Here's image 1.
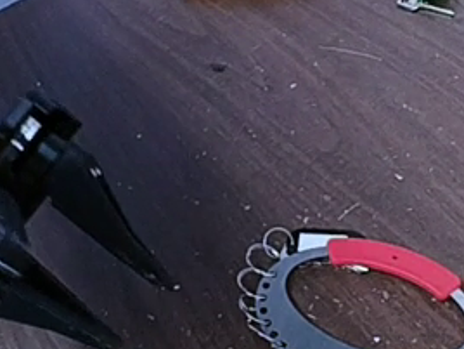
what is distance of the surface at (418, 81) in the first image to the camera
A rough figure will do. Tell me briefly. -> Approximately 44 cm.
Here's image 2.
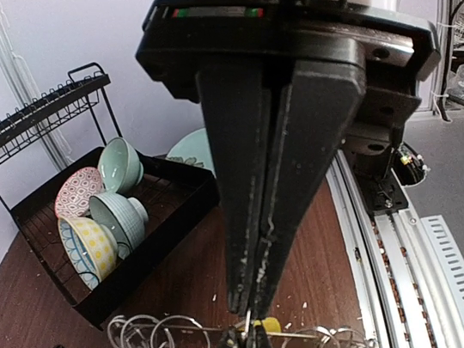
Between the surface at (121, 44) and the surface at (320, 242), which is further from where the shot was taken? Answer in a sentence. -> The surface at (121, 44) is further.
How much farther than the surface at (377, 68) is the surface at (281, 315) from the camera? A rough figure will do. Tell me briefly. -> Something like 23 cm.
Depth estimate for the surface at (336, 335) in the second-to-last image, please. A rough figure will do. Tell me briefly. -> 31 cm from the camera.
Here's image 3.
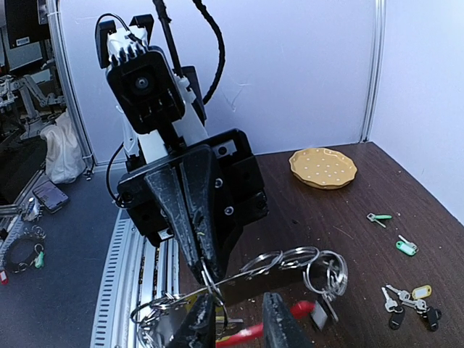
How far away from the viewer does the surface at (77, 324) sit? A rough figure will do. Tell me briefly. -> Maybe 32 cm.
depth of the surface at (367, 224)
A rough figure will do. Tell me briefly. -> Somewhere near 50 cm.
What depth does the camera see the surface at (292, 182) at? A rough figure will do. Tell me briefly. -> 65 cm, roughly.
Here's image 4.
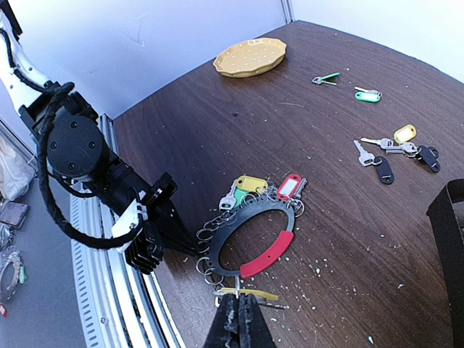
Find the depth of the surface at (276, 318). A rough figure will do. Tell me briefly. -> Roughly 24 cm from the viewpoint.
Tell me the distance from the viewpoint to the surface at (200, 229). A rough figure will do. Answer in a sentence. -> The depth is 34 cm.
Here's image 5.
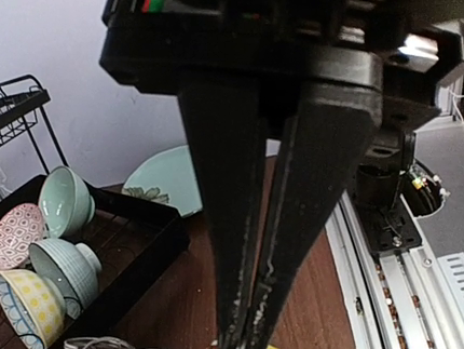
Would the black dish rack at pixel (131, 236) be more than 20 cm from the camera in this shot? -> Yes.
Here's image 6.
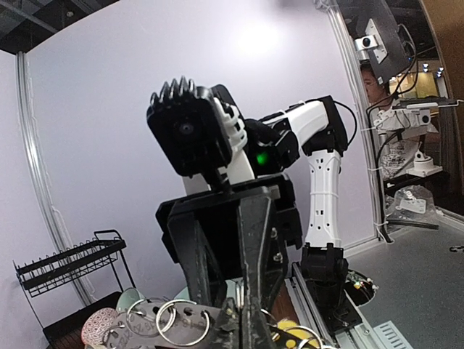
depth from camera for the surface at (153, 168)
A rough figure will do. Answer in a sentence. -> It's roughly 64 cm from the lens.
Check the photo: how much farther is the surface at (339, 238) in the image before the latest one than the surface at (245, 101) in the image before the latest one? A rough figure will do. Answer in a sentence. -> The surface at (339, 238) in the image before the latest one is farther by 37 cm.
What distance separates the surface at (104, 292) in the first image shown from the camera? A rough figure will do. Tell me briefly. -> 35 cm, roughly.
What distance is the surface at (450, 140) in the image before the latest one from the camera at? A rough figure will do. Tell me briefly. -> Roughly 56 cm from the viewpoint.
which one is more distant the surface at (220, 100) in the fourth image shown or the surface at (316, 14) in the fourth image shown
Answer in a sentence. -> The surface at (316, 14) in the fourth image shown is the more distant one.
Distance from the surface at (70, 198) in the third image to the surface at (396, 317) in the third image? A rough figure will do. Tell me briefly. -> approx 84 cm
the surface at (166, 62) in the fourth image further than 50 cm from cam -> Yes.
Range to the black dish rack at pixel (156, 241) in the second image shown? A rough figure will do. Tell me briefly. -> Approximately 36 cm.
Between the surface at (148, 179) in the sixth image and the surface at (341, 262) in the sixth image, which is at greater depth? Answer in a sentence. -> That's the surface at (148, 179) in the sixth image.
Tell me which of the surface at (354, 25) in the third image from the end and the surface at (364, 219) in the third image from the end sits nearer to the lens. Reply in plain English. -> Closer: the surface at (364, 219) in the third image from the end
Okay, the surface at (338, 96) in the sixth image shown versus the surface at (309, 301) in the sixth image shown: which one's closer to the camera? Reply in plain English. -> Should be the surface at (309, 301) in the sixth image shown.
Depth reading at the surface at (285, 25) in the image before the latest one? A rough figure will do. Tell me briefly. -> About 8 cm.
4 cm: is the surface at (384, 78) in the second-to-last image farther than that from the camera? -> Yes.
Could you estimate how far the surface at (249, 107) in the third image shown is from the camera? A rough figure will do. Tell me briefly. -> Looks like 76 cm.
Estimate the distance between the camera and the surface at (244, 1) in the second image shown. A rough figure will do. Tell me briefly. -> Somewhere near 8 cm.
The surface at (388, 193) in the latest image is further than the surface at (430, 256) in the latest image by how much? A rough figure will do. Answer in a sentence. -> That's about 50 cm.
